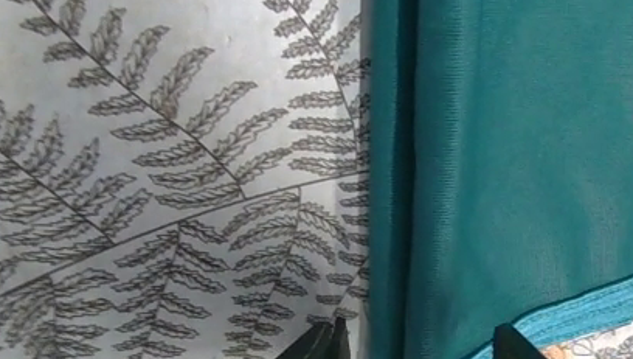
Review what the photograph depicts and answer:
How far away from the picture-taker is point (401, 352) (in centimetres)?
15.6

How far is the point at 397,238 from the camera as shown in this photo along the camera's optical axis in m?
0.15

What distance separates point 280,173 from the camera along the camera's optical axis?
133 millimetres

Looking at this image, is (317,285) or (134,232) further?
(317,285)

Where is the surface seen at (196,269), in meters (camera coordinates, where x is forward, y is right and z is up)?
(0.131, -0.022, -0.017)

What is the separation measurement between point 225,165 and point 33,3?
39 millimetres

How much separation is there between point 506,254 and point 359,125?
56 millimetres

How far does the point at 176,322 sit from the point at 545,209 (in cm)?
9.5

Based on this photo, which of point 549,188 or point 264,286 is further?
point 549,188

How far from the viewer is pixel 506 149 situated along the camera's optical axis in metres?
0.15

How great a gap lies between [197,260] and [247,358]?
26 millimetres

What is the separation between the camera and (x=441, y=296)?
151mm

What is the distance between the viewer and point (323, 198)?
5.50 inches

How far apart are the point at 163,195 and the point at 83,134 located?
0.055 ft

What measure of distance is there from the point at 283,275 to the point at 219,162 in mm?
29

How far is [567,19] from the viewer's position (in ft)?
0.49

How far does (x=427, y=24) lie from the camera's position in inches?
5.12

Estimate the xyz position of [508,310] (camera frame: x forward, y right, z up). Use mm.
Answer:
(172, 52, -35)

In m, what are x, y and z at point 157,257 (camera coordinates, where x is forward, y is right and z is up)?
(0.127, -0.029, -0.015)

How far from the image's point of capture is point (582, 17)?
0.15 meters

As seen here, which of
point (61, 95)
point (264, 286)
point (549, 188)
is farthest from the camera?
point (549, 188)

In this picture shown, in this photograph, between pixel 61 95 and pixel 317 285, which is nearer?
pixel 61 95

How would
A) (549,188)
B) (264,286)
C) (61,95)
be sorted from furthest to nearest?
1. (549,188)
2. (264,286)
3. (61,95)
